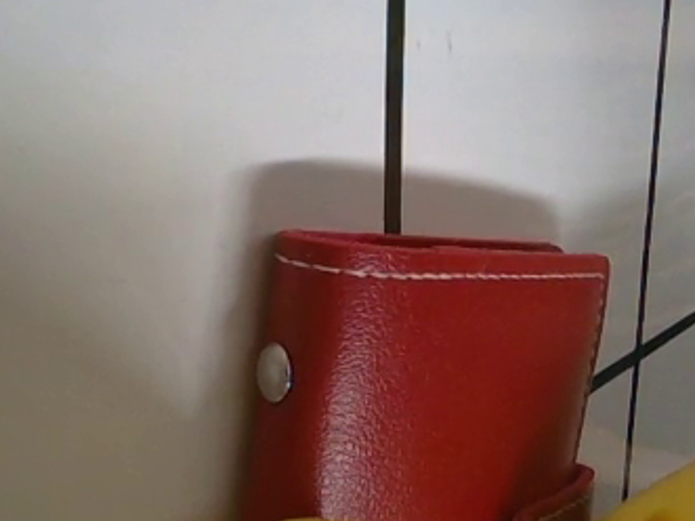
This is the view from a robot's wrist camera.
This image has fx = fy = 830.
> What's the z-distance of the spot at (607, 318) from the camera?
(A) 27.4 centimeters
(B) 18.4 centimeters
B
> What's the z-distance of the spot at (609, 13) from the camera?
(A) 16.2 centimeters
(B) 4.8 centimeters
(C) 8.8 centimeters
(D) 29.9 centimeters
A
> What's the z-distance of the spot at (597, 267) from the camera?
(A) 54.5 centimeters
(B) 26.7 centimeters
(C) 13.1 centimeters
C
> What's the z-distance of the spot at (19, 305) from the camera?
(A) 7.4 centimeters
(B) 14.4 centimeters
A
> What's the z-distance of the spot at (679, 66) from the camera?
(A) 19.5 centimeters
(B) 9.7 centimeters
A
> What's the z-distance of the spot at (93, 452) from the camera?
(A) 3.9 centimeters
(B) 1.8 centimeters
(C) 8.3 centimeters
C
